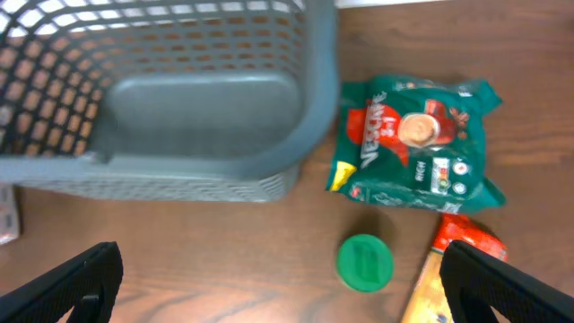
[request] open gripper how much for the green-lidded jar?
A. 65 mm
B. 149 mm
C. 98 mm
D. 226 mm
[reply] A
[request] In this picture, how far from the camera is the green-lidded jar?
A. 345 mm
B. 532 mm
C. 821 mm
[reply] A
